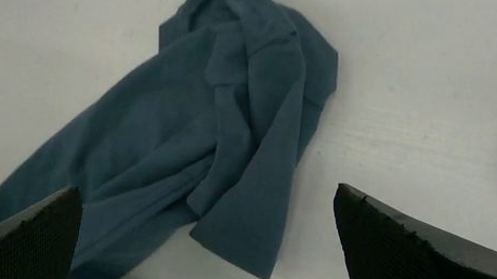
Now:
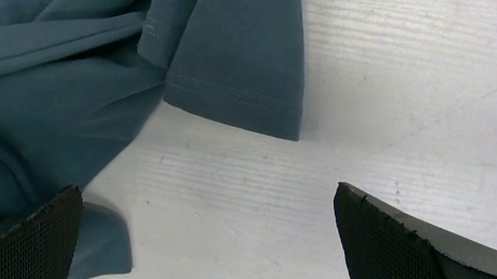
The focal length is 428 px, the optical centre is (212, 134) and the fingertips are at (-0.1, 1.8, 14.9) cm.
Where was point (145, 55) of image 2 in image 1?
[191, 205]
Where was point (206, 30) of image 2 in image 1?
[233, 203]
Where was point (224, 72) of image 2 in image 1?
[234, 227]
